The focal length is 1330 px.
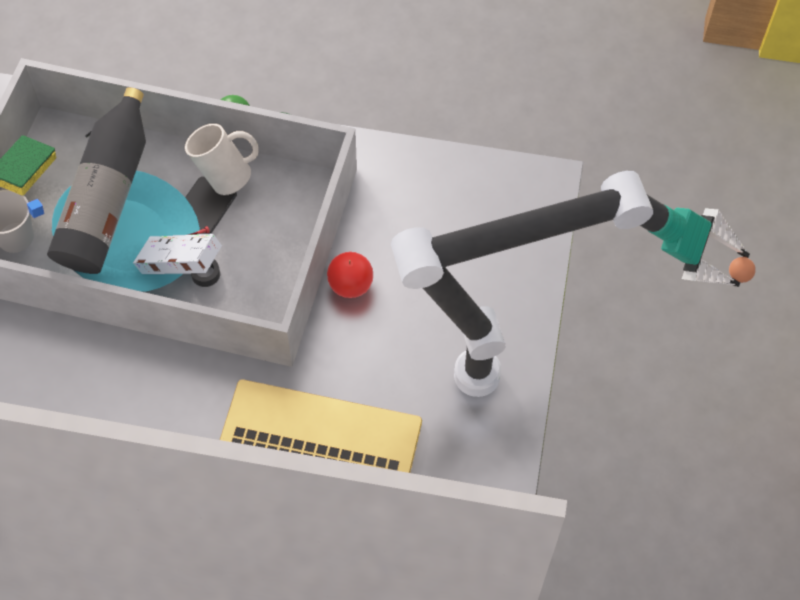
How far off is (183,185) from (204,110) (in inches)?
5.41

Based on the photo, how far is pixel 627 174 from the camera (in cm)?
185.6

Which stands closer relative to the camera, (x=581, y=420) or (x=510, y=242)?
(x=510, y=242)

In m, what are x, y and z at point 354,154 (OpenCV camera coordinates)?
(-0.078, -0.250, 2.276)

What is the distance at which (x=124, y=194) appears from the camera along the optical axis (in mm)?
2132

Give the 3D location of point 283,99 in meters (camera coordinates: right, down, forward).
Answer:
(-0.302, -0.519, 3.438)

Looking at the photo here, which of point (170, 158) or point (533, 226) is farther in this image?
point (170, 158)

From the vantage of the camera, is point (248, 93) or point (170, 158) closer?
point (170, 158)

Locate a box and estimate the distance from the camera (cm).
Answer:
(177,254), 213.3 cm

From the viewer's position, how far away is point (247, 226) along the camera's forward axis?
2.272m

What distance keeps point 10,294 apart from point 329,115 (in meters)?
1.397

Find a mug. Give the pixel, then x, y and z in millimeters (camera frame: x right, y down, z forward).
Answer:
(221, 157), at (-298, -238, 2213)

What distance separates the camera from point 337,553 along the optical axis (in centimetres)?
170.8

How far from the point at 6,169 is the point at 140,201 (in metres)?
0.225

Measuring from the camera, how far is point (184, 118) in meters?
2.311

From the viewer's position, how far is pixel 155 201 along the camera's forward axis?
226.9 centimetres

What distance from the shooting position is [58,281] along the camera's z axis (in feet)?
6.855

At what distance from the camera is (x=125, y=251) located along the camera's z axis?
2.209 metres

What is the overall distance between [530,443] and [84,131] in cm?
97.3
